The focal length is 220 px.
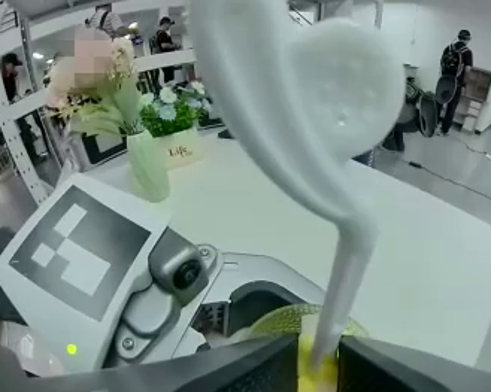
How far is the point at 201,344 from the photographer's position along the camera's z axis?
116mm

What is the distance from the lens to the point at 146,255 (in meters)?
0.120

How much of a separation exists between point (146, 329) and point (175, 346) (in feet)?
0.062

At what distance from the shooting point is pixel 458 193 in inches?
58.58

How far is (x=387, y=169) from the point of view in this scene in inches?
79.07

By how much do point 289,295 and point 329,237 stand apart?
0.187 metres

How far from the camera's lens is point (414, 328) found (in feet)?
0.537

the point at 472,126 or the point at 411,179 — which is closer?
the point at 411,179

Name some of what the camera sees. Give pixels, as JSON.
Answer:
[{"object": "brush", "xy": [296, 97]}]

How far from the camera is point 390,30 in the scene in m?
3.199

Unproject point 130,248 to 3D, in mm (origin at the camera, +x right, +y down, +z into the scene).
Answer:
(-63, 26, 122)

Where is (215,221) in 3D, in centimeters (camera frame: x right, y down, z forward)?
(-5.1, 4.2, 39.0)

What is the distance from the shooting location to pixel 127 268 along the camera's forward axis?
0.114 metres

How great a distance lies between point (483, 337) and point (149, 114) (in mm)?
682

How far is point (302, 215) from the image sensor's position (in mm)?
364

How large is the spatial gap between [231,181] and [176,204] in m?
0.120

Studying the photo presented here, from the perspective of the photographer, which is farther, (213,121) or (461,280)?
(213,121)

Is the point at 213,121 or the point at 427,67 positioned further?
the point at 427,67
